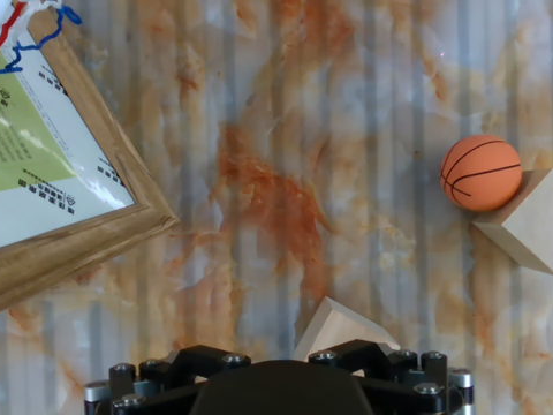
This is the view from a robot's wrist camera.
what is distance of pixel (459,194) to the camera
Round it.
41 centimetres
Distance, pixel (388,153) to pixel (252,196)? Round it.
12 centimetres
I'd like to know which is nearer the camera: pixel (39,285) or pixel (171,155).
pixel (39,285)
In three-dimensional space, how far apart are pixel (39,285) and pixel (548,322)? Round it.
41 centimetres
